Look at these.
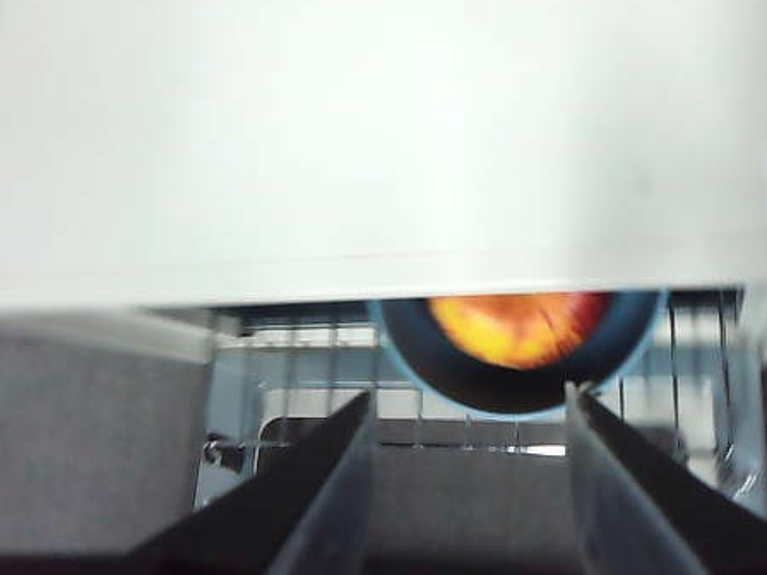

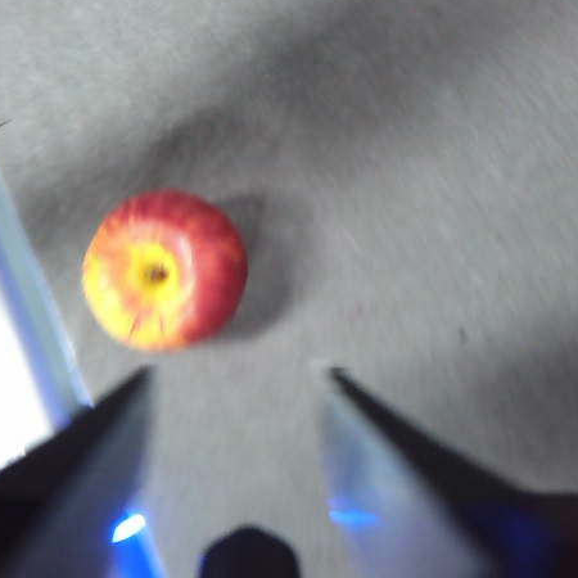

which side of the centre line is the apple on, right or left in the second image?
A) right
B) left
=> B
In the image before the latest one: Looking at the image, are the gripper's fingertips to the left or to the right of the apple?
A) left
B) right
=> A
